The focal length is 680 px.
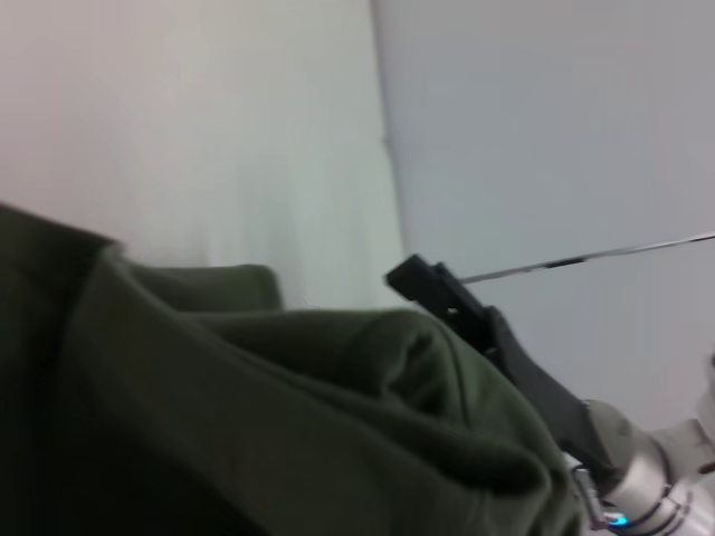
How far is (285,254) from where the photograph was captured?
0.45m

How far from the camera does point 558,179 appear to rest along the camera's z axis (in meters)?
0.73

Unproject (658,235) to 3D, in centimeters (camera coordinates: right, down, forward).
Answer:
(31.0, -3.7, 69.1)

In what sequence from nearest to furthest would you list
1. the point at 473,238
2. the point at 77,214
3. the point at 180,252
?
1. the point at 77,214
2. the point at 180,252
3. the point at 473,238

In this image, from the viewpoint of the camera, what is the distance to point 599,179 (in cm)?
71.4

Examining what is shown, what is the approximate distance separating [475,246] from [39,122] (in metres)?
0.56

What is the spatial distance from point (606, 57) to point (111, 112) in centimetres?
58.2

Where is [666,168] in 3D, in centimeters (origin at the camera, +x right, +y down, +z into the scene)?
(31.8, -10.5, 69.2)

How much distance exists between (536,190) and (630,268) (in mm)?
125

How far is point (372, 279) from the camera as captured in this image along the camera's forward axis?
64.1cm

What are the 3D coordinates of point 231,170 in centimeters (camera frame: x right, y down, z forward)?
(-7.0, -6.0, 40.1)

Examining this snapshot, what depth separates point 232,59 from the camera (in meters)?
0.43

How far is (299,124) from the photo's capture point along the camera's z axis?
1.729ft

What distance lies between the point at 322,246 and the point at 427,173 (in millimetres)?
295

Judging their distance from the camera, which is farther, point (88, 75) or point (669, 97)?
point (669, 97)

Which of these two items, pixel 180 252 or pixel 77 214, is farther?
pixel 180 252

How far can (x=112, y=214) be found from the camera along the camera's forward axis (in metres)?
0.29

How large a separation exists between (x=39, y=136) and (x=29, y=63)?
2.8 centimetres

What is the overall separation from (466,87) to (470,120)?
0.04 metres

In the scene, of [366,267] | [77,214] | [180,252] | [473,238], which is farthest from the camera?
[473,238]

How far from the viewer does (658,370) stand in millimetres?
688

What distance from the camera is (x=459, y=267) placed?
758mm

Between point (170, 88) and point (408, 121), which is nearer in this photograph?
point (170, 88)
